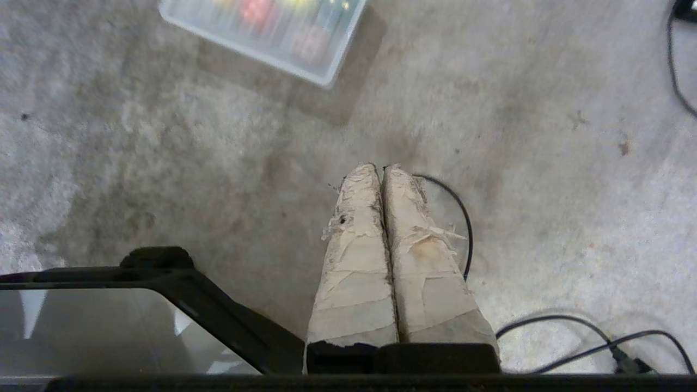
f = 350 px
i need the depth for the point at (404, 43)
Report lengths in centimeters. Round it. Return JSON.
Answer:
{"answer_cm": 55}
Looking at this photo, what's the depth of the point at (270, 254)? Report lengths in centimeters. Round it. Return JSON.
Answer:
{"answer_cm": 57}
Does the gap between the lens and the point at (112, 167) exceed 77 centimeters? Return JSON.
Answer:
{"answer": false}
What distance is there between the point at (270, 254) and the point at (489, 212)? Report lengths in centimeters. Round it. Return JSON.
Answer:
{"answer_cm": 35}
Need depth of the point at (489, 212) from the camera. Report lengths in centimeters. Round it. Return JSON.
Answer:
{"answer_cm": 54}
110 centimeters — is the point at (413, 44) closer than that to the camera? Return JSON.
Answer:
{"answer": true}
